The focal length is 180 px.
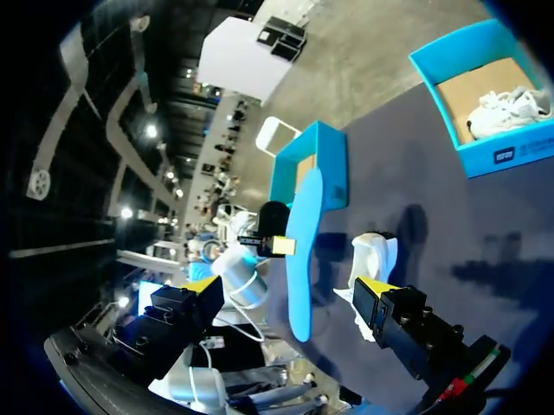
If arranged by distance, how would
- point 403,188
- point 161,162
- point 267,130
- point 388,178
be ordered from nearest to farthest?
1. point 403,188
2. point 388,178
3. point 267,130
4. point 161,162

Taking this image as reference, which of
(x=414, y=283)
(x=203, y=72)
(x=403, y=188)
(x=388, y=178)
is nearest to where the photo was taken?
(x=414, y=283)

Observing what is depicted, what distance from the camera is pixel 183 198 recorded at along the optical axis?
6444 mm

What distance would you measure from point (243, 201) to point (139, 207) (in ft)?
14.32

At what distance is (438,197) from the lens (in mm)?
321

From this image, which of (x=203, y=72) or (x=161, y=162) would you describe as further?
(x=161, y=162)

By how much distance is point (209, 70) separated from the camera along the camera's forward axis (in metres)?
3.92

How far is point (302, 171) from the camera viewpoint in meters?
0.90

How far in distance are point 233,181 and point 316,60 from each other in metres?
4.61

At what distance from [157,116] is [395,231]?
8056 mm

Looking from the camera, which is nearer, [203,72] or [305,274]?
[305,274]

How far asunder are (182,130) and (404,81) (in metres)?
7.89

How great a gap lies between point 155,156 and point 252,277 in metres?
7.78

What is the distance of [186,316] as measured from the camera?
66 mm

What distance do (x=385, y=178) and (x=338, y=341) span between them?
21.67 inches

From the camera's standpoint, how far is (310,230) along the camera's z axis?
0.23 metres

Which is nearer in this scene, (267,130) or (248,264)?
(248,264)

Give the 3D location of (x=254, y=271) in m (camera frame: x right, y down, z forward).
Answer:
(-0.096, 0.167, 0.488)

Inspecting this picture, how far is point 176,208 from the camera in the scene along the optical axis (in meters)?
6.26

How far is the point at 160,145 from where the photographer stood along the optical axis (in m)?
5.84

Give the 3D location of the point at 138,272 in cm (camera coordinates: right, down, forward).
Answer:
(-556.0, 222.9, 476.4)

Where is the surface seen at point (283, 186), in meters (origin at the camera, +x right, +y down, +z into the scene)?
(-0.029, -0.132, 0.909)

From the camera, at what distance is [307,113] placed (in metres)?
2.68
